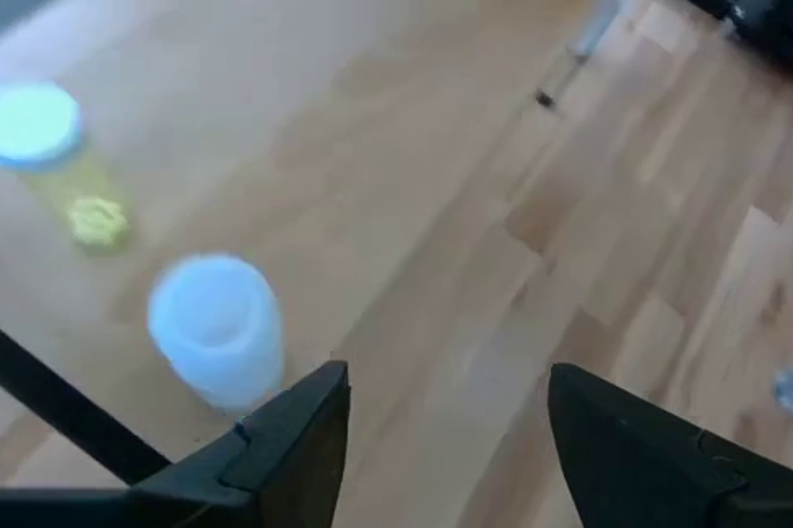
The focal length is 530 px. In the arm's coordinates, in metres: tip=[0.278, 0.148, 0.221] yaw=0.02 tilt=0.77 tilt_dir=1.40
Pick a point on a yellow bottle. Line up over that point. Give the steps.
Yellow bottle: at (30, 137)
Spot straight below the gripper: (360, 476)
Gap right in the picture ≈ -0.111 m
Gap up in the picture ≈ 0.069 m
Picture right, in the arm's axes = (cos(yaw), sin(yaw)) = (cos(0.02), sin(0.02)) = (1.000, 0.020)
Picture up, in the arm's axes = (-sin(yaw), cos(yaw)) = (-0.020, 1.000)
Move = gap right × picture right + gap up × picture up = -0.111 × (1.000, 0.020) + 0.069 × (-0.020, 1.000) = (-0.112, 0.067) m
Target = tip + move = (0.278, 0.148) + (-0.112, 0.067) = (0.166, 0.215) m
Distance to move = √((-0.112)² + 0.067²) = 0.131 m
Already lined up (within 0.02 m)? 0.131 ≥ 0.02, so no
